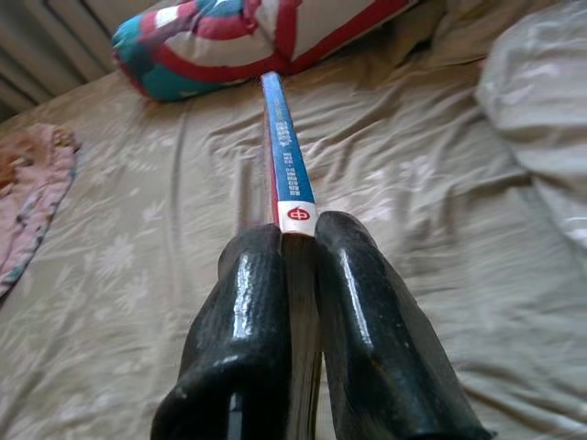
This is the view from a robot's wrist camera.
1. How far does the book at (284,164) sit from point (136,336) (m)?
roughly 0.47 m
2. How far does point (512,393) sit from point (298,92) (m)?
roughly 0.62 m
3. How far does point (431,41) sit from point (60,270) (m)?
roughly 0.79 m
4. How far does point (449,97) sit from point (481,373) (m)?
roughly 0.42 m
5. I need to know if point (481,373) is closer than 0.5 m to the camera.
yes
